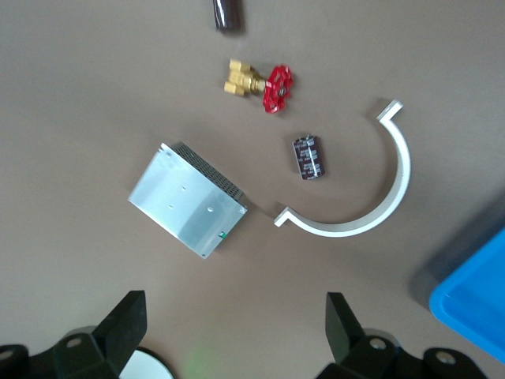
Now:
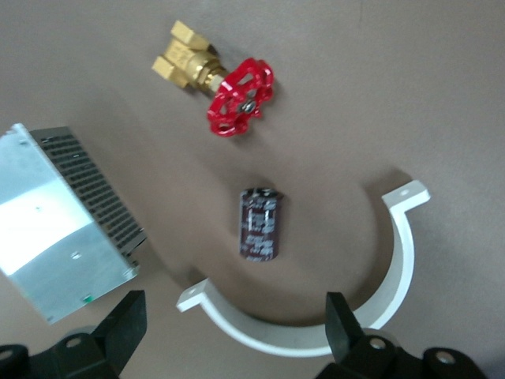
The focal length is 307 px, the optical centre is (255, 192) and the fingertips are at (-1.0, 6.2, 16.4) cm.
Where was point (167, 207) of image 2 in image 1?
[250, 169]
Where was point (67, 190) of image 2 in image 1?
[197, 172]
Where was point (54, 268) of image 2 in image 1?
[200, 221]
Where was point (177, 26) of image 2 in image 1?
[232, 62]
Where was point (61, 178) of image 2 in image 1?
[192, 167]
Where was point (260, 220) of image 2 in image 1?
[308, 153]
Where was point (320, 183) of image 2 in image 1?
[336, 122]
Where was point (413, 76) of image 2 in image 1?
[369, 42]
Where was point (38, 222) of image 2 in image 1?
[186, 196]
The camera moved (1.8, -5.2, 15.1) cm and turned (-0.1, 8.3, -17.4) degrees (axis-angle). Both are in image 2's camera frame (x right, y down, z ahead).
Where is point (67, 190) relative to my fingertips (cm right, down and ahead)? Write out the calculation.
Match in image 1: (197, 172)
Lens distortion: small
With the camera's turn undone = (197, 172) rotated by (0.1, -8.3, 17.4) degrees = (159, 147)
Shift in x = 159 - 67 = 92 px
Pixels from centre = 159 - 255 = -96 px
Depth = (focal length * move right - pixels from centre * move ahead) / shift = (307 * 1.8 - (-96) * 15.1) / 92 = (552.6 - (-1449.6)) / 92 = 2002.2 / 92 = 21.8 cm
Right of the camera = (x - centre x) * depth / focal length = (67 - 255) * 21.8 / 307 = -13.3 cm
Down from the camera = (y - centre y) * depth / focal length = (190 - 192) * 21.8 / 307 = -0.1 cm
Offset = (right, down, depth) - fingertips = (-13.3, -0.1, 21.8) - (-1.0, 6.2, 16.4) = (-12.3, -6.3, 5.4) cm
Between the fingers? no
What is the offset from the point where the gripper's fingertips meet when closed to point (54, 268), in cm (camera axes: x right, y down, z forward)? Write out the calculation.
Match in image 1: (200, 221)
Lens distortion: small
With the camera's turn undone = (200, 221) rotated by (0.1, -8.3, 17.4) degrees = (147, 196)
Shift in x = 147 - 54 = 93 px
Pixels from centre = 147 - 255 = -108 px
Depth = (focal length * move right - pixels from centre * move ahead) / shift = (307 * 1.8 - (-108) * 15.1) / 93 = (552.6 - (-1630.8)) / 93 = 2183.4 / 93 = 23.5 cm
Right of the camera: about -15.6 cm
Down from the camera: about 5.8 cm
Offset = (right, down, depth) - fingertips = (-15.6, 5.8, 23.5) - (-1.0, 6.2, 16.4) = (-14.6, -0.4, 7.1) cm
Between the fingers? no
